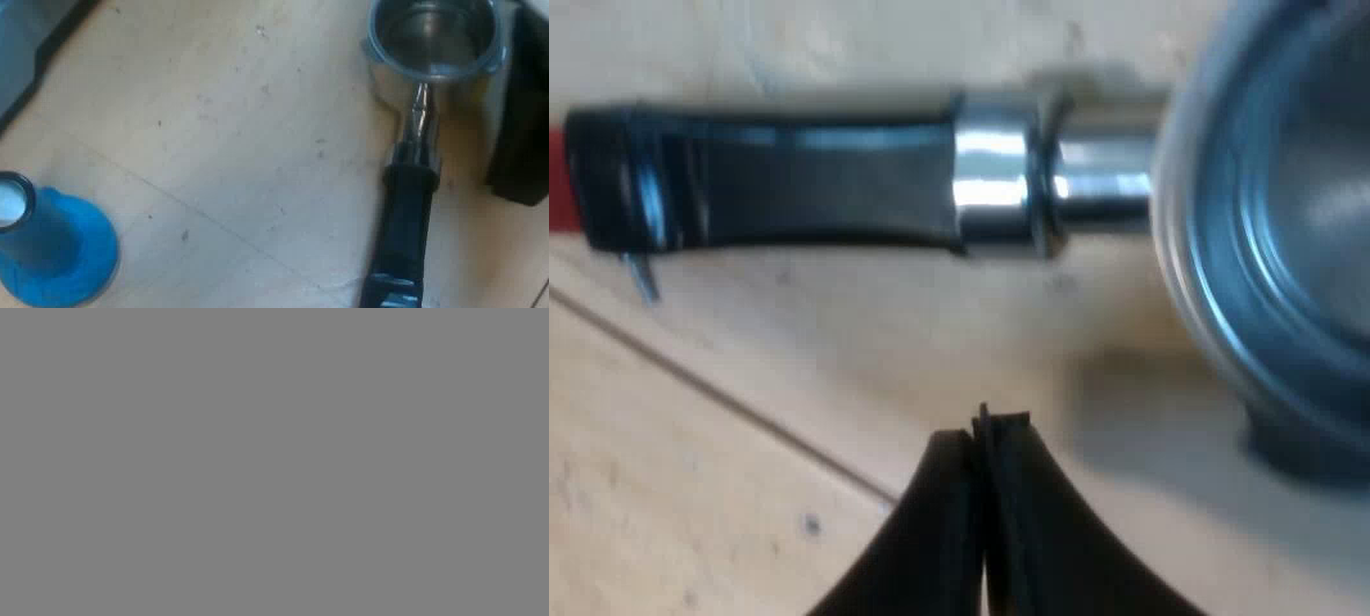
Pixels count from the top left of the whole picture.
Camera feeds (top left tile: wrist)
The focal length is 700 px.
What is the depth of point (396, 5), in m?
0.326
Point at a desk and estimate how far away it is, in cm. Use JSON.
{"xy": [225, 160], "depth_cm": 33.0}
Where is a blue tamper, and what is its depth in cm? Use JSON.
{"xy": [49, 247], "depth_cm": 27.0}
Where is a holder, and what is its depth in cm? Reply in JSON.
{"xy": [405, 212], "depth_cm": 30.7}
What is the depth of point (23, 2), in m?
0.293
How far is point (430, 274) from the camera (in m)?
0.322
